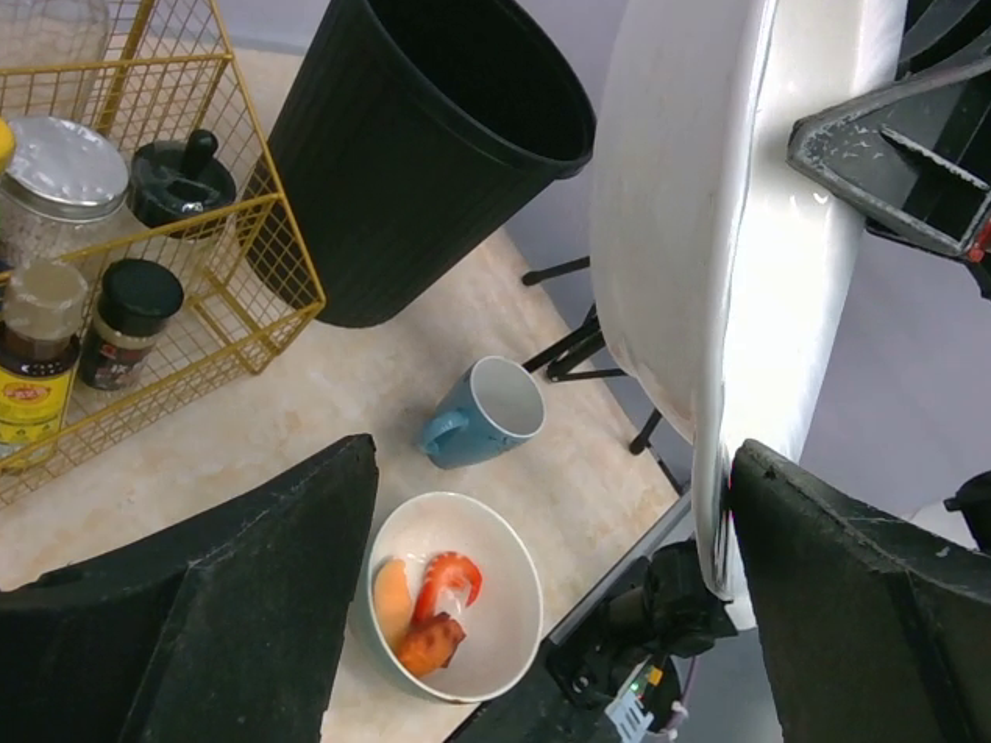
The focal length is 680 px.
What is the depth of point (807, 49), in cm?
21.0
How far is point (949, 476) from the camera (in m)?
0.762
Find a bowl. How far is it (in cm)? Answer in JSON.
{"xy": [440, 523], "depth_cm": 55.4}
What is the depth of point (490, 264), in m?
0.853
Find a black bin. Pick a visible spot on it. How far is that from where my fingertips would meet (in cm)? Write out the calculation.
Where the fingertips would meet: pixel (546, 456), depth ≈ 14.9 cm
Black bin: pixel (436, 119), depth ≈ 44.9 cm
Forward = object depth - fingertip depth = 44.9 - 14.9 = 30.0 cm
Right of the fingertips ≈ -7.3 cm
Down from the fingertips ≈ -18.6 cm
Straight-line distance = √(forward² + right² + down²) = √(30.0² + (-7.3)² + (-18.6)²) = 36.0 cm
